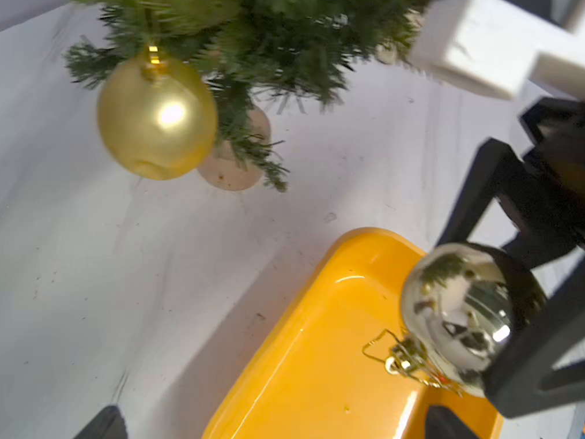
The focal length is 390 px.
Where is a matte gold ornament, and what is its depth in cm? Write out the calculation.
Pixel: (158, 110)
Endpoints: (106, 147), (206, 86)
Apparent size = √((206 − 106)² + (147 − 86)²) = 117 px
Physical size ≈ 5.4 cm
Distance = focal length × physical size / apparent size = 390 × 5.4 / 117 = 18.0 cm
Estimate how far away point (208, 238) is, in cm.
37.7
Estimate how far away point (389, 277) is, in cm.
36.8
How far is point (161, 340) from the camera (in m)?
0.325
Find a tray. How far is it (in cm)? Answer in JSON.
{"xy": [319, 423], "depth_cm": 31.1}
